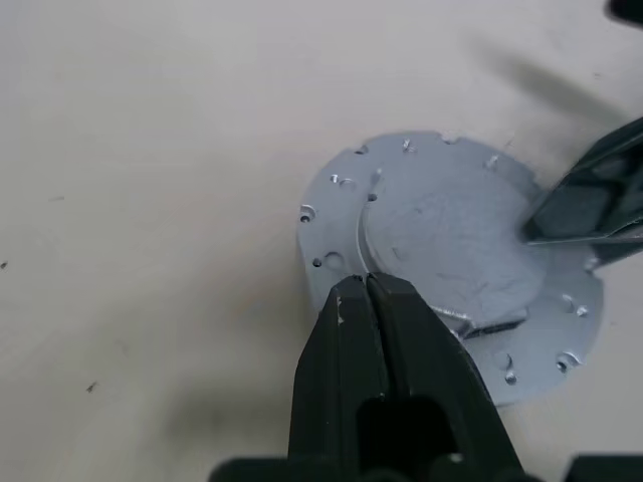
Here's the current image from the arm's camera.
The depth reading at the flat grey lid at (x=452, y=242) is 0.114 m.
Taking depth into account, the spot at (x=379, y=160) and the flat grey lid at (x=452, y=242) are 0.036 m apart.
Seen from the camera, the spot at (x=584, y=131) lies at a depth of 0.195 m.
